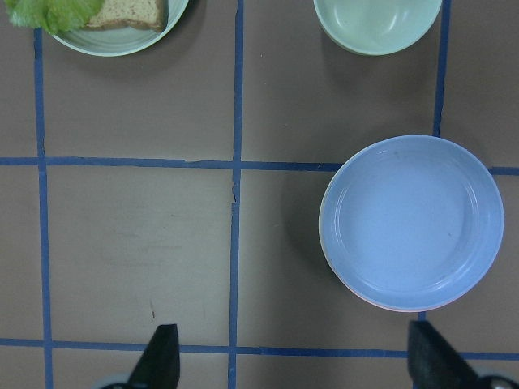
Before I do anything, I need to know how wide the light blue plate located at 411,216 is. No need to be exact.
21 centimetres
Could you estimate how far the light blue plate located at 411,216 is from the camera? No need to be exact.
46 centimetres
